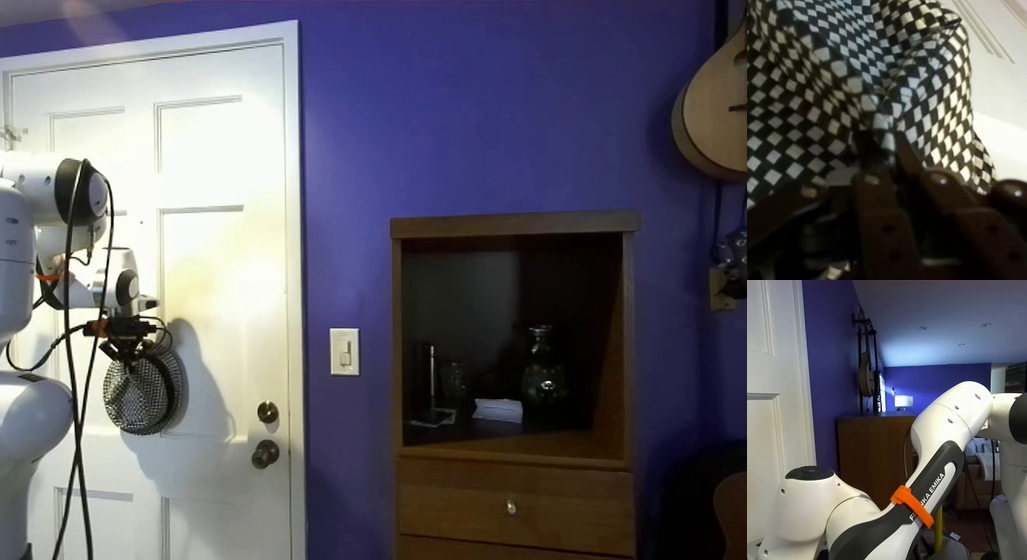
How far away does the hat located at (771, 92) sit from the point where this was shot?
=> Approximately 199 millimetres.
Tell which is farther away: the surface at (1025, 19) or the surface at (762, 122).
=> the surface at (1025, 19)
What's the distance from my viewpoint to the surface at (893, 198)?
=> Roughly 122 millimetres from the viewpoint.
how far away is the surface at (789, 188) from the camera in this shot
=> It's about 120 millimetres away.
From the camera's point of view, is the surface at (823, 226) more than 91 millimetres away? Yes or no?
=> Yes.
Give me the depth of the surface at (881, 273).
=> Somewhere near 86 millimetres.
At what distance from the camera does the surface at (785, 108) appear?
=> Somewhere near 195 millimetres.
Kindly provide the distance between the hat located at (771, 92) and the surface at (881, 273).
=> That's roughly 132 millimetres.
